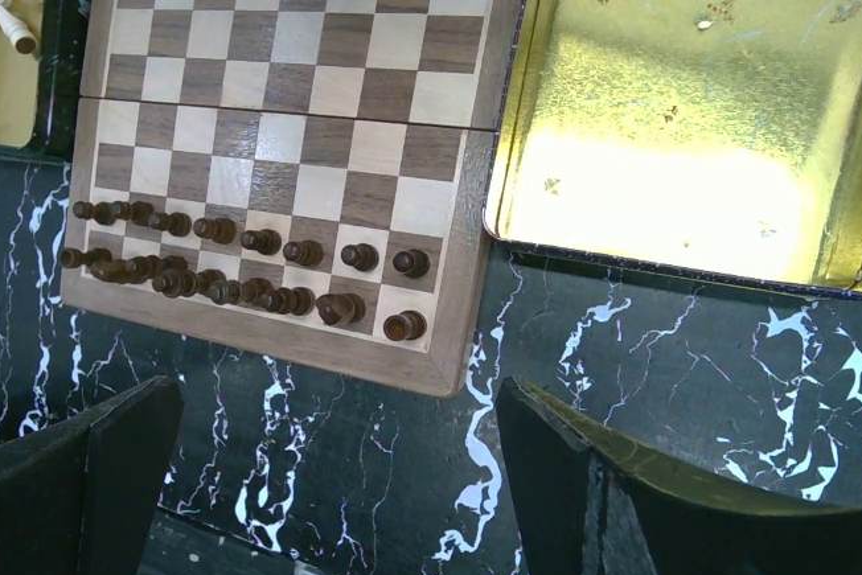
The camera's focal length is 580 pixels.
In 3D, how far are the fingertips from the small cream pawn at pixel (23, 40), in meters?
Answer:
Approx. 0.428 m
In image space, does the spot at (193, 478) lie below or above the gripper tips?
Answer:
Below
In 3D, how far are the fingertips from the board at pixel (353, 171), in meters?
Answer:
Approx. 0.202 m
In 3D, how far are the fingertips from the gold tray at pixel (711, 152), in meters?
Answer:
Approx. 0.243 m
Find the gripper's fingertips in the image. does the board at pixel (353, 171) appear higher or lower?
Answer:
Higher
